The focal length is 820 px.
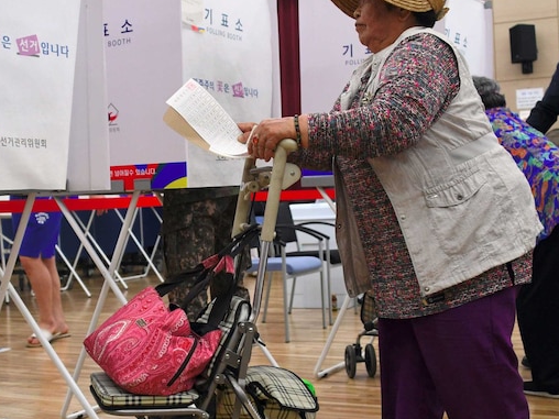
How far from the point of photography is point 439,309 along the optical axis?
168 centimetres

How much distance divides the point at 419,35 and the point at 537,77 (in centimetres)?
786

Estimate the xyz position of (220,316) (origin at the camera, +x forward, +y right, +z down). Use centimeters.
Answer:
(180, -13, 23)

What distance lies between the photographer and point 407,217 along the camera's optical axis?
166 centimetres

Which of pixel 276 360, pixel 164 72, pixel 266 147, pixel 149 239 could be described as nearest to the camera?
pixel 266 147

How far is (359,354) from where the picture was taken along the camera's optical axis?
3781 millimetres

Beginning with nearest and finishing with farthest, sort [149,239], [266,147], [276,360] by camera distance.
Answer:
[266,147]
[276,360]
[149,239]

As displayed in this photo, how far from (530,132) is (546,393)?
1.04 m

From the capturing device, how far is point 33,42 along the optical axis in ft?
7.46

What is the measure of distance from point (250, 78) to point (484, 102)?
863 millimetres

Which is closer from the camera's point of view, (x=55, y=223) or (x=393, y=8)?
(x=393, y=8)

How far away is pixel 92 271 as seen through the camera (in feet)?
30.3

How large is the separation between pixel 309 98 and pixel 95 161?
62.5 inches

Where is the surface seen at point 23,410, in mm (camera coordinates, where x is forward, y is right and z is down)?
(3338, -1048, 825)

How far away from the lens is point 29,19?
7.43 ft

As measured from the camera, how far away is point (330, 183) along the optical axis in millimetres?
3622

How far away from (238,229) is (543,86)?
782cm

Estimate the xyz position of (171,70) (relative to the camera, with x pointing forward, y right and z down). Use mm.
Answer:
(2764, -365, -467)

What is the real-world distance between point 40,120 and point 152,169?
56 centimetres

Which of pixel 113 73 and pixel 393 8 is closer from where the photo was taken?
pixel 393 8

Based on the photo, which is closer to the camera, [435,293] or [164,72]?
[435,293]

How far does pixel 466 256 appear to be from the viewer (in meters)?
1.65

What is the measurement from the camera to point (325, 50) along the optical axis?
396 centimetres
